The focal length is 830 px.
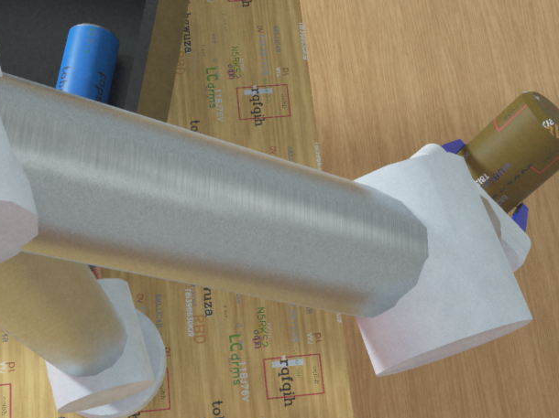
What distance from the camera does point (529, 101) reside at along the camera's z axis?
2.292 ft

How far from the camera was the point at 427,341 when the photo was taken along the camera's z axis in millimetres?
469

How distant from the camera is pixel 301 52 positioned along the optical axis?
44.62 inches

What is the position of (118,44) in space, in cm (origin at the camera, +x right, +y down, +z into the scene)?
(-21.0, -21.5, 108.0)

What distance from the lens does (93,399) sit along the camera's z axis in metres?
0.834

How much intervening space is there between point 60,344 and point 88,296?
0.167ft

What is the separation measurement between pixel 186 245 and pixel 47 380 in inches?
25.29

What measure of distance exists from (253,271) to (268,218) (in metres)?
0.030

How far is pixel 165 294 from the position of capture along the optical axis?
1012mm

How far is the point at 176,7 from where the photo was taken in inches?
40.77

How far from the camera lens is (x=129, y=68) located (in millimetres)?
1107

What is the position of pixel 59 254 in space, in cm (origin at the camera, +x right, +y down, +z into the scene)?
(-10.3, 2.1, 38.4)

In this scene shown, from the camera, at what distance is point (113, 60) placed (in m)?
1.064

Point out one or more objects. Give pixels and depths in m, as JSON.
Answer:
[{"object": "can", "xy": [89, 62], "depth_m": 1.035}]
